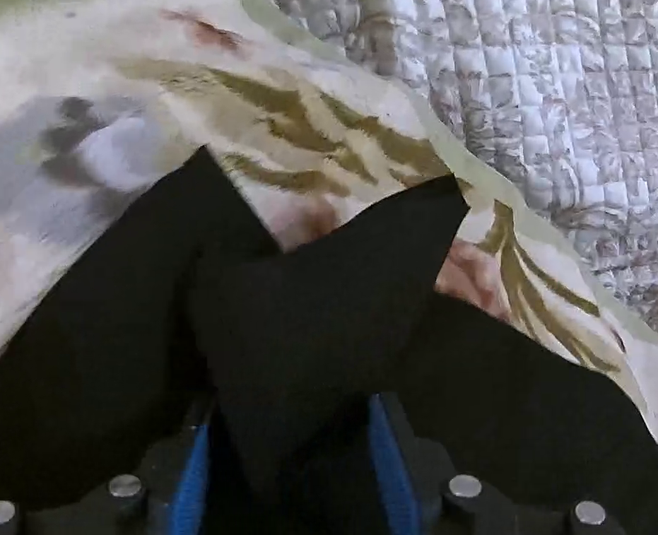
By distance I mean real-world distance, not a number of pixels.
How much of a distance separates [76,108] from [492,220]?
1.066 ft

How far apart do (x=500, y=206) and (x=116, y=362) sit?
0.363m

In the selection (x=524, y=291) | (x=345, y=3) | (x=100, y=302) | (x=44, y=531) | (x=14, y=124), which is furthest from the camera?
(x=345, y=3)

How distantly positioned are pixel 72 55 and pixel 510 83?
0.420 m

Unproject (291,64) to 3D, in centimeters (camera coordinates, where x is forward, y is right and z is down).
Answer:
(26.3, -2.2, -13.4)

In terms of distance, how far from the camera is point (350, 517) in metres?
0.114

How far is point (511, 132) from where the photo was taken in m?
0.439

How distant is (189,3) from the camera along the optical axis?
0.828ft

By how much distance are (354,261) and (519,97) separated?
38.2 centimetres

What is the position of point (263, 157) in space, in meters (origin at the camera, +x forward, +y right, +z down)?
(0.208, -0.032, -0.055)

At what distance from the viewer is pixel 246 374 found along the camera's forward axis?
0.116 m

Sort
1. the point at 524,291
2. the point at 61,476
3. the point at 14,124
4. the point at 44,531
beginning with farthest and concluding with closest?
the point at 524,291
the point at 14,124
the point at 61,476
the point at 44,531

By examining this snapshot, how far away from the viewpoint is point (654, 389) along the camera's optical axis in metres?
0.397

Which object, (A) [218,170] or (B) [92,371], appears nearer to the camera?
(B) [92,371]

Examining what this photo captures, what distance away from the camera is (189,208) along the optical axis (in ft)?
0.468

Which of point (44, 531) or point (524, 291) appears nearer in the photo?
point (44, 531)

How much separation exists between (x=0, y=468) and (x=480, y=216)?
358mm

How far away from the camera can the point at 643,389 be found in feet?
1.267

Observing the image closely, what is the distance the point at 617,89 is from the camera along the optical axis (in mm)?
410

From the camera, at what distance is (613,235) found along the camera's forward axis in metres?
0.479

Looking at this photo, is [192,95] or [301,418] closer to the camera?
[301,418]

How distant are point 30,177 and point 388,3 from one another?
1.292ft

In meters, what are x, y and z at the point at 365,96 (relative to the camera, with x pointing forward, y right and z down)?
(0.297, 0.028, -0.124)
